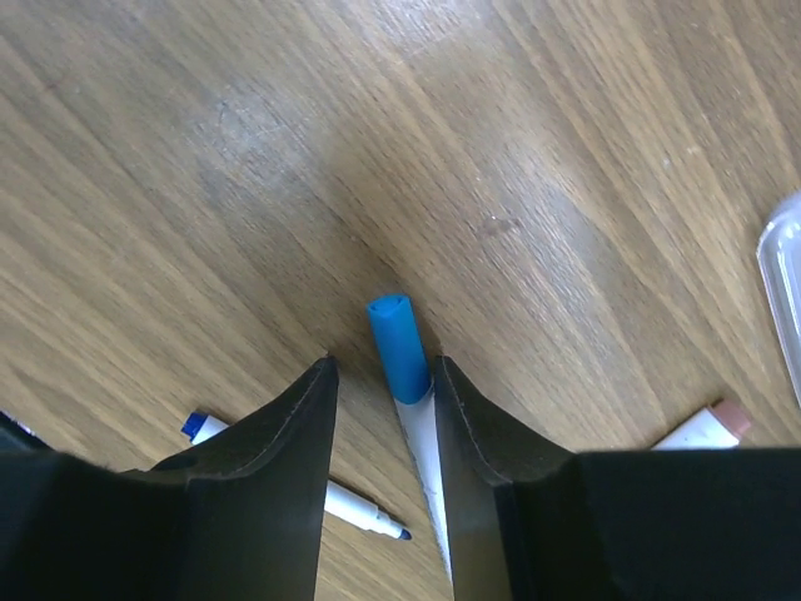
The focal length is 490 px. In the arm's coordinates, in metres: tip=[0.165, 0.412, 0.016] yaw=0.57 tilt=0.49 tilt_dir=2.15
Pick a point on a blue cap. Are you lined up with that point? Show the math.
Blue cap: at (402, 344)
Going straight down, the gripper lands at: (383, 368)
Error right in the picture ≈ 0.006 m
Error up in the picture ≈ 0.011 m
Picture right, in the arm's axes = (cos(yaw), sin(yaw)) = (cos(0.57), sin(0.57)) = (0.842, 0.540)
Picture up, in the arm's axes = (-sin(yaw), cos(yaw)) = (-0.540, 0.842)
Move = error right * picture right + error up * picture up = 0.006 * (0.842, 0.540) + 0.011 * (-0.540, 0.842) = (-0.001, 0.013) m
Goal = tip + move = (0.165, 0.412) + (-0.001, 0.013) = (0.164, 0.425) m
Distance to move = sqrt((-0.001)^2 + 0.013^2) = 0.013 m
Lined up (within 0.02 m)? 0.013 < 0.02, so yes
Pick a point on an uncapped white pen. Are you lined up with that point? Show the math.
Uncapped white pen: at (351, 507)
Going straight down, the gripper lands at: (383, 368)
Error right in the picture ≈ -0.012 m
Error up in the picture ≈ -0.053 m
Picture right, in the arm's axes = (cos(yaw), sin(yaw)) = (cos(0.57), sin(0.57)) = (0.842, 0.540)
Picture up, in the arm's axes = (-sin(yaw), cos(yaw)) = (-0.540, 0.842)
Move = error right * picture right + error up * picture up = -0.012 * (0.842, 0.540) + (-0.053) * (-0.540, 0.842) = (0.019, -0.051) m
Goal = tip + move = (0.165, 0.412) + (0.019, -0.051) = (0.184, 0.361) m
Distance to move = sqrt(0.019^2 + (-0.051)^2) = 0.054 m
Lined up (within 0.02 m)? 0.054 >= 0.02, so no
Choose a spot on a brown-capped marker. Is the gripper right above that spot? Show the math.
Brown-capped marker: at (701, 431)
Going straight down, the gripper lands at: (383, 368)
Error right in the picture ≈ 0.099 m
Error up in the picture ≈ -0.022 m
Picture right, in the arm's axes = (cos(yaw), sin(yaw)) = (cos(0.57), sin(0.57)) = (0.842, 0.540)
Picture up, in the arm's axes = (-sin(yaw), cos(yaw)) = (-0.540, 0.842)
Move = error right * picture right + error up * picture up = 0.099 * (0.842, 0.540) + (-0.022) * (-0.540, 0.842) = (0.095, 0.035) m
Goal = tip + move = (0.165, 0.412) + (0.095, 0.035) = (0.260, 0.447) m
Distance to move = sqrt(0.095^2 + 0.035^2) = 0.101 m
Lined up (within 0.02 m)? 0.101 >= 0.02, so no
